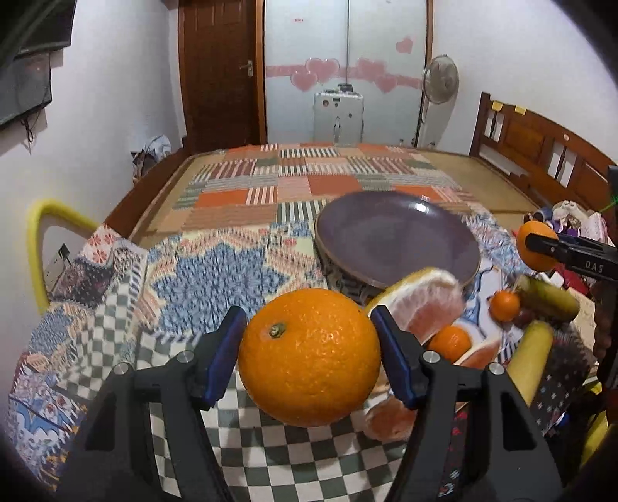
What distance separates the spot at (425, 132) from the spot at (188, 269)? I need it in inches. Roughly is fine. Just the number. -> 87
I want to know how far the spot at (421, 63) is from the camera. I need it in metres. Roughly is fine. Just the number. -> 1.50
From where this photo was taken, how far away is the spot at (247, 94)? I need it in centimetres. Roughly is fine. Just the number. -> 206
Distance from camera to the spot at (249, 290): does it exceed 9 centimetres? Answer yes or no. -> yes
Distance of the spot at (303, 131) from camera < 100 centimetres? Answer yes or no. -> no
